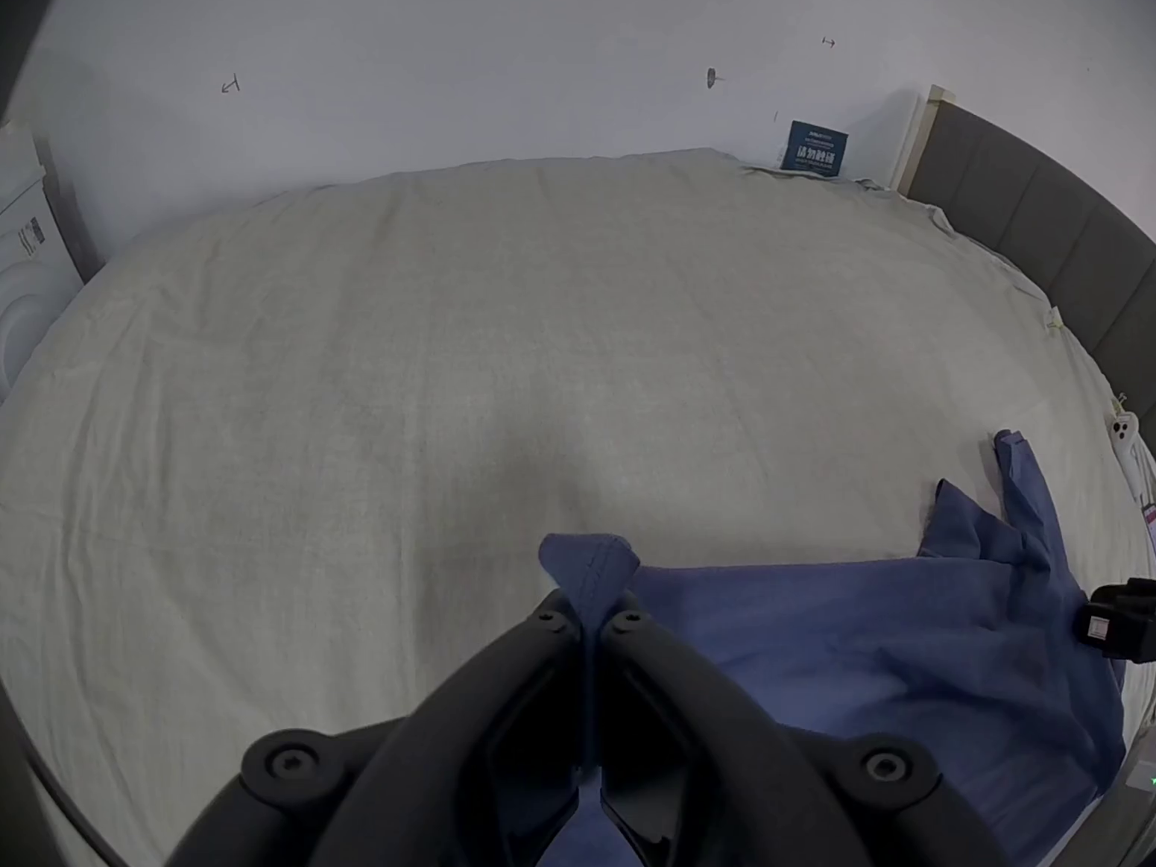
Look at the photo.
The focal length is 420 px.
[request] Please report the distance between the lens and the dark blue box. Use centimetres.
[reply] 79.7 cm
